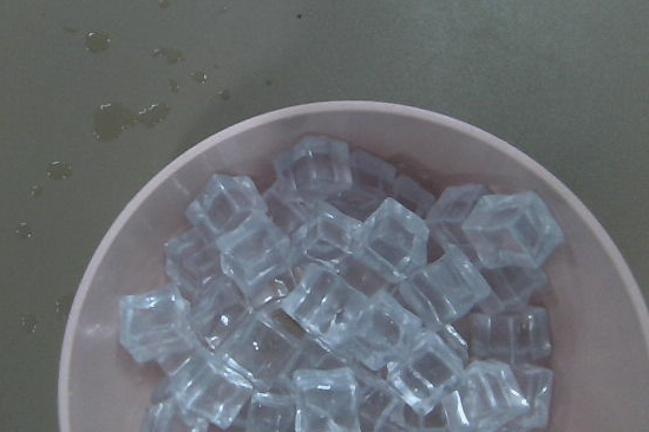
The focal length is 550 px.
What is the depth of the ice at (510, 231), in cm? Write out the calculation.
True size ≈ 2.9 cm
Opposite edges: (475, 251), (549, 210)
Size in pixels = √((549 - 475)² + (251 - 210)²) = 85 px
Distance from the camera = focal length · true size / size in pixels = 550 · 2.9 / 85 = 18.8 cm
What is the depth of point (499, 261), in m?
0.199
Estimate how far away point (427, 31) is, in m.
0.281
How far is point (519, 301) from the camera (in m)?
0.214
